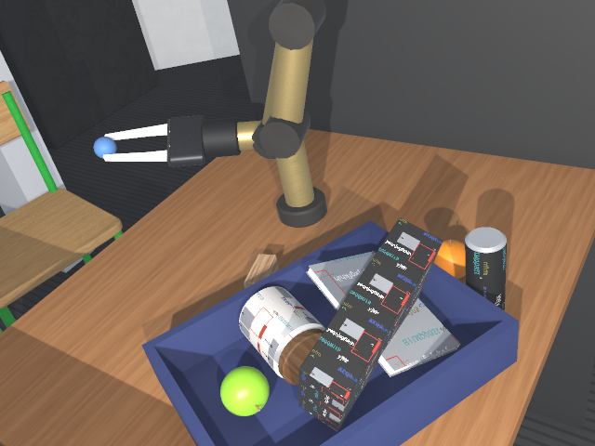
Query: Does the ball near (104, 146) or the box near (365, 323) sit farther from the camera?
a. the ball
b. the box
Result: a. the ball
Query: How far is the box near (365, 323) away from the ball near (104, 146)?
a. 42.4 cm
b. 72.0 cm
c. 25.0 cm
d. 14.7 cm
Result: b. 72.0 cm
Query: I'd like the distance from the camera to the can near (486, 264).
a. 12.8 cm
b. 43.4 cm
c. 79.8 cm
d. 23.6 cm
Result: c. 79.8 cm
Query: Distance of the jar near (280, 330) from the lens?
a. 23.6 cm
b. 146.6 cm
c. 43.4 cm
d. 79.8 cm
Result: d. 79.8 cm
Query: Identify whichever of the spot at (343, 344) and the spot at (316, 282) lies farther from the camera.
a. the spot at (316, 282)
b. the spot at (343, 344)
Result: a. the spot at (316, 282)
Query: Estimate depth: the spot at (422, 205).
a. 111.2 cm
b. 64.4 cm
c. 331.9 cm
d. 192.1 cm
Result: a. 111.2 cm
